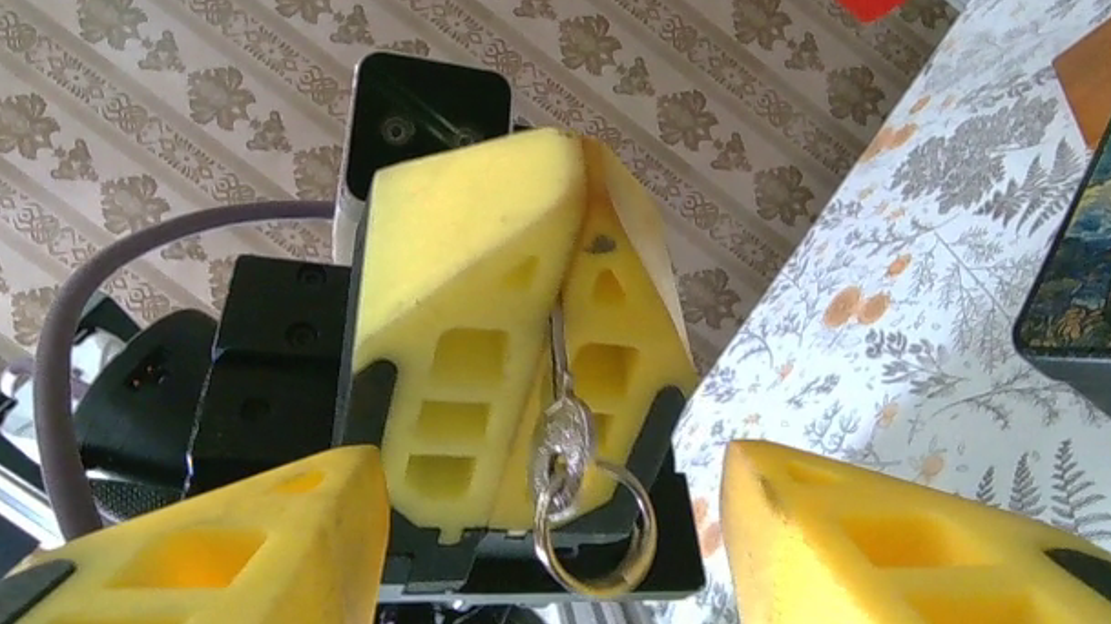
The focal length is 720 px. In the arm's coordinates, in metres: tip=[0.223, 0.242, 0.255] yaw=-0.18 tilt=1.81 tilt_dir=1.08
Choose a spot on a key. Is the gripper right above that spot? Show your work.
Key: at (559, 364)
Spot straight below the gripper: (554, 478)
Error right in the picture ≈ 0.012 m
Error up in the picture ≈ 0.004 m
Picture right, in the arm's axes = (cos(yaw), sin(yaw)) = (cos(-0.18), sin(-0.18)) = (0.984, -0.179)
Picture up, in the arm's axes = (-sin(yaw), cos(yaw)) = (0.179, 0.984)
Move = error right · picture right + error up · picture up = 0.012 · (0.984, -0.179) + 0.004 · (0.179, 0.984) = (0.013, 0.002) m
Goal = tip + move = (0.223, 0.242) + (0.013, 0.002) = (0.236, 0.244) m
Length of the move = √(0.013² + 0.002²) = 0.013 m
Lined up (within 0.02 m)? 0.013 < 0.02, so yes
